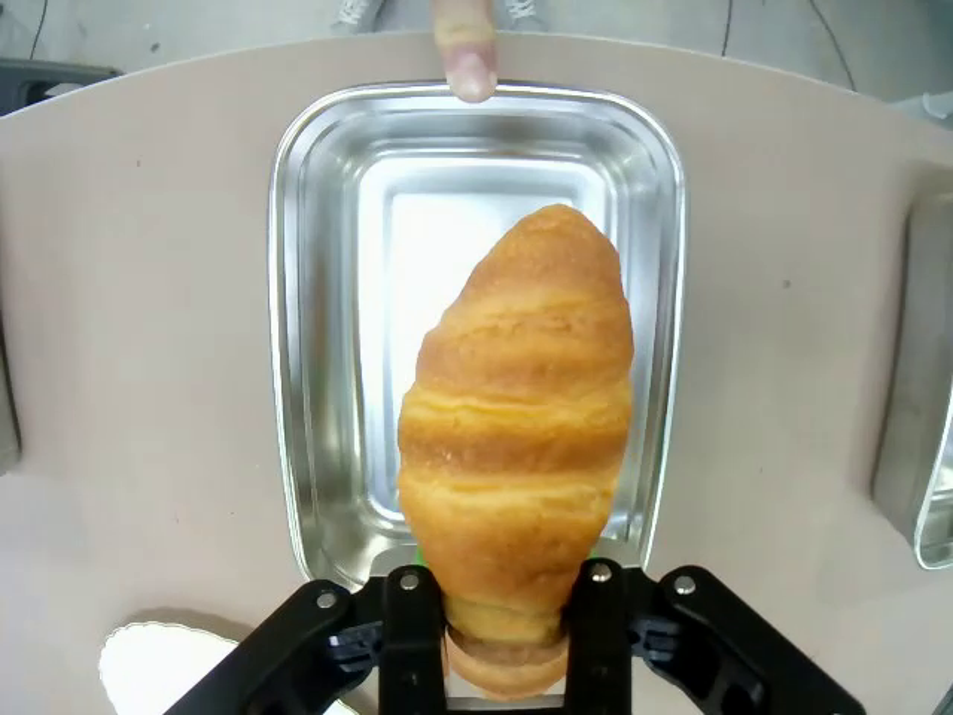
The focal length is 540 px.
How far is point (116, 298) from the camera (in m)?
0.219
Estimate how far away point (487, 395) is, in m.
0.107
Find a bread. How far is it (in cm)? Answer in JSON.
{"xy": [517, 432], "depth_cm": 10.5}
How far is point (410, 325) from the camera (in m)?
0.212
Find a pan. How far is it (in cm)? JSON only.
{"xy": [300, 343], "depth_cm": 17.2}
